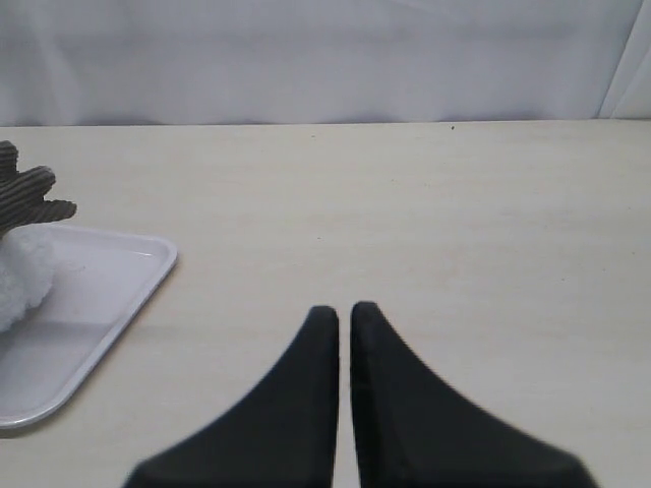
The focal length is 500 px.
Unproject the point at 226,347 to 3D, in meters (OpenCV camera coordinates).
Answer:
(-0.070, 0.088, 0.356)

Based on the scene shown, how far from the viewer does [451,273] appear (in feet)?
1.381

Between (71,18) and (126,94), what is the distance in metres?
0.107

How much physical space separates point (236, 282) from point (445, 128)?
396mm

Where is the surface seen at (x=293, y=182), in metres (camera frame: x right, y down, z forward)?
(-0.035, -0.046, 0.559)

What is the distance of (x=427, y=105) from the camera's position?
0.695 metres

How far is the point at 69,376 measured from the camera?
335 mm

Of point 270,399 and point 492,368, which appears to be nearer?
point 270,399

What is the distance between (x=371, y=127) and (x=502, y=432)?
64.4cm

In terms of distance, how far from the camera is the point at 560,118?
2.307 ft

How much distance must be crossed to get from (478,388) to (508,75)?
0.482 m

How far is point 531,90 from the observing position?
68.2cm

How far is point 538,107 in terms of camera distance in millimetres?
695

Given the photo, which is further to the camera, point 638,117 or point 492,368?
point 638,117

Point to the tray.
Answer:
[97,295]

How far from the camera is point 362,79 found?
0.675 meters

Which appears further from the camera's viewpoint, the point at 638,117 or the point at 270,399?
the point at 638,117

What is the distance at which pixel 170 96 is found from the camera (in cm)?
68.7
